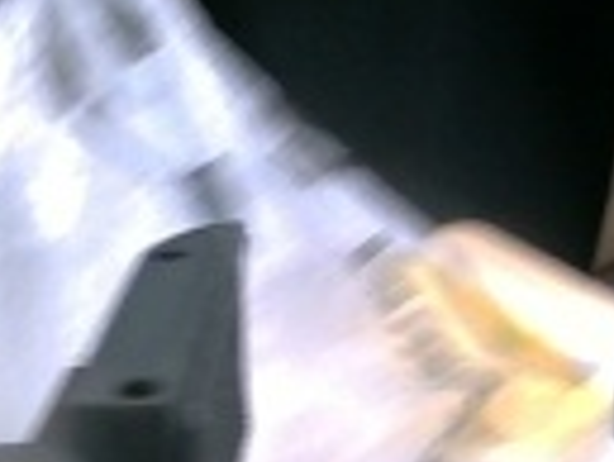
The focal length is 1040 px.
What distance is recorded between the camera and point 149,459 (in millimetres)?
73

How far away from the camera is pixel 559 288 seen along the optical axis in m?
0.725

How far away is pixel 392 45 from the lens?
1.764 metres

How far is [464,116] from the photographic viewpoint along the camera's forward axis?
1733 mm

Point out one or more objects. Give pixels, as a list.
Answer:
- bag (340, 459)

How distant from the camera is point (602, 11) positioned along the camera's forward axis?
1509 millimetres

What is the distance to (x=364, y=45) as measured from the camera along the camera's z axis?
5.891 feet

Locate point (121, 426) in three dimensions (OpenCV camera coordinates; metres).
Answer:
(-0.013, 0.014, 0.073)

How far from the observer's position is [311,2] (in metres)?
1.731

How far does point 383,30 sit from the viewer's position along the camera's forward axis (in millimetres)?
1768
